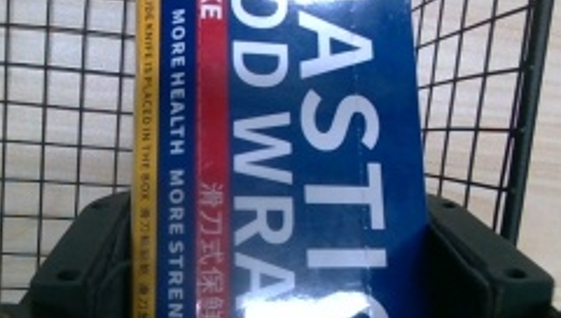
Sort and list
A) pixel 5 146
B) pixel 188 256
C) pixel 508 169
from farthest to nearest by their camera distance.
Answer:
1. pixel 5 146
2. pixel 508 169
3. pixel 188 256

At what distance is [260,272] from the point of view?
0.253ft

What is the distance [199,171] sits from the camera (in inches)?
3.10

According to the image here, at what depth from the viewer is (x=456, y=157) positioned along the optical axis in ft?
0.664

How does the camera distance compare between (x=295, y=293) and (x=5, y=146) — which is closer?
(x=295, y=293)

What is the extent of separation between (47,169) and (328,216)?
125 millimetres

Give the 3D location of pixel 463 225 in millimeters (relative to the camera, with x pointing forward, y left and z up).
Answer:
(88, -30, -11)

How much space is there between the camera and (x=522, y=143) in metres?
0.118

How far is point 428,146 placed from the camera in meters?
0.201

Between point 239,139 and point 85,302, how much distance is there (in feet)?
0.111

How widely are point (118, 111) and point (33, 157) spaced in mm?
34

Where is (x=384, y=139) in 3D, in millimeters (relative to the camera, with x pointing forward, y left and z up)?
(87, -17, 3)

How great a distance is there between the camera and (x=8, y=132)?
166 millimetres

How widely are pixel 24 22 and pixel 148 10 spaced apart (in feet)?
0.343

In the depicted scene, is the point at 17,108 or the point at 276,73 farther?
the point at 17,108

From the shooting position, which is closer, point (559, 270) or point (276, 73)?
point (276, 73)

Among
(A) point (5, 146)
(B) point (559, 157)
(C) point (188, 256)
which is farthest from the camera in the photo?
(B) point (559, 157)

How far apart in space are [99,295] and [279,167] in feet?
0.110

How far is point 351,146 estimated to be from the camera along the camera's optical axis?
0.085 m

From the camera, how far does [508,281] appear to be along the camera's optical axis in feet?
0.237

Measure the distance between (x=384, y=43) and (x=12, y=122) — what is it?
0.436ft

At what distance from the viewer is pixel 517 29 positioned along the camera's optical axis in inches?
8.01

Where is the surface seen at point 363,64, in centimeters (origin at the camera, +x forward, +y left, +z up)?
(8.9, -1.4, 1.6)
